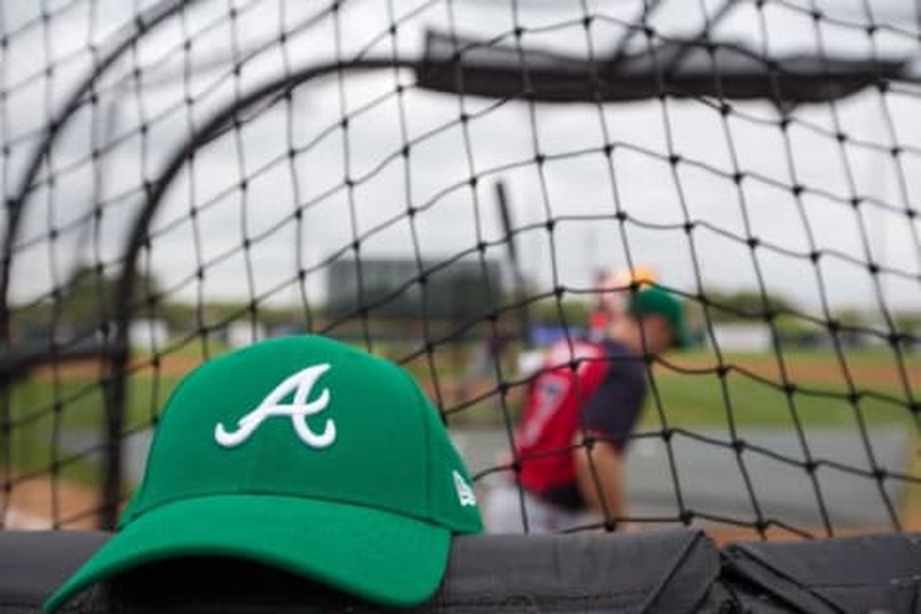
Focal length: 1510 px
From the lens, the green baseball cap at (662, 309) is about 4.87 m away.
